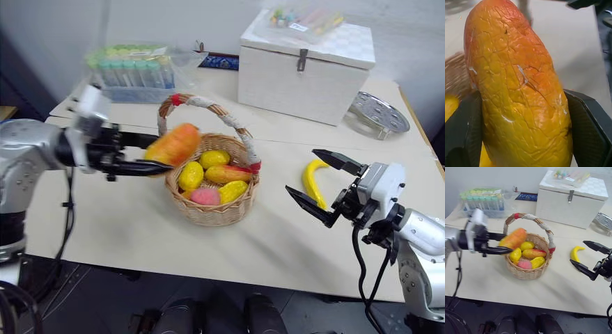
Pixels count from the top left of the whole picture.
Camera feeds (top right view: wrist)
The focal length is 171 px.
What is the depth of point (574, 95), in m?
0.08
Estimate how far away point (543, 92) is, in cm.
7.5
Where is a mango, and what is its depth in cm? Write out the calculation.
Location: (516, 90)
Edge pixels: (482, 100), (559, 83)
Span in the image = sqrt((559 - 482)^2 + (100 - 83)^2) = 79 px
True span ≈ 3.7 cm
Distance = focal length * true span / span in the image = 171 * 3.7 / 79 = 8.0 cm
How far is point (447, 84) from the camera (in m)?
0.27
